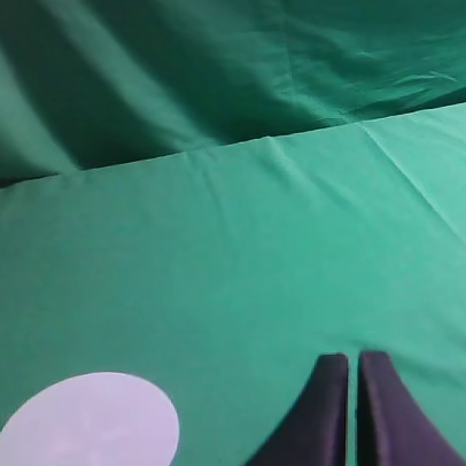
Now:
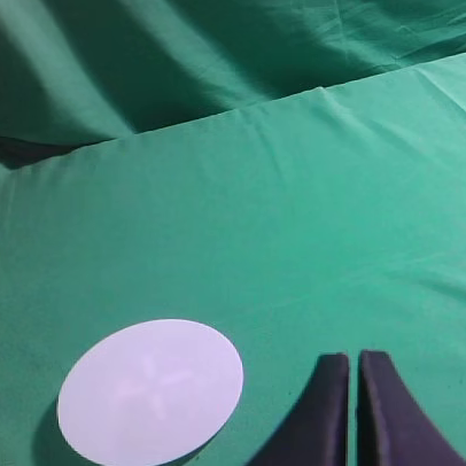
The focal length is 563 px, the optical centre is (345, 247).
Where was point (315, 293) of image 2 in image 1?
[252, 349]
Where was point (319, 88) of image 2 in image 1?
[267, 138]
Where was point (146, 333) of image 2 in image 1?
[82, 386]
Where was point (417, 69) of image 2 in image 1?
[361, 126]
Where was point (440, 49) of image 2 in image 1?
[383, 108]
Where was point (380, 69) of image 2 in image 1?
[326, 122]
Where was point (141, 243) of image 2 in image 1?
[81, 289]
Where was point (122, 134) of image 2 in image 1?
[66, 170]
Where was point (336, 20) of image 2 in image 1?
[287, 74]
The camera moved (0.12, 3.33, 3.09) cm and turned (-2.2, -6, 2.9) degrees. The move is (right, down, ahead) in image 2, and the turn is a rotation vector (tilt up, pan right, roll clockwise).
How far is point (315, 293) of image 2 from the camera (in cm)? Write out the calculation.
Match in image 1: (252, 349)
Lens distortion: small
Corrected for the turn = (252, 349) rotated by (2.2, 6, -2.9) degrees = (317, 329)
Shift in y = 329 - 293 = 36 px
Pixels from centre = 329 - 247 = 82 px
Depth = (focal length · move down - pixels from centre · move ahead) / shift = (563 · 3.33 - 82 · 3.09) / 36 = (1874.79 - 253.38) / 36 = 1621.41 / 36 = 45.0 cm
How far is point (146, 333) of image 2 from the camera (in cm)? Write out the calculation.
Match in image 1: (82, 386)
Lens distortion: small
Corrected for the turn = (82, 386) rotated by (2.2, 6, -2.9) degrees = (159, 369)
Shift in y = 369 - 333 = 36 px
Pixels from centre = 369 - 247 = 122 px
Depth = (focal length · move down - pixels from centre · move ahead) / shift = (563 · 3.33 - 122 · 3.09) / 36 = (1874.79 - 376.98) / 36 = 1497.81 / 36 = 41.6 cm
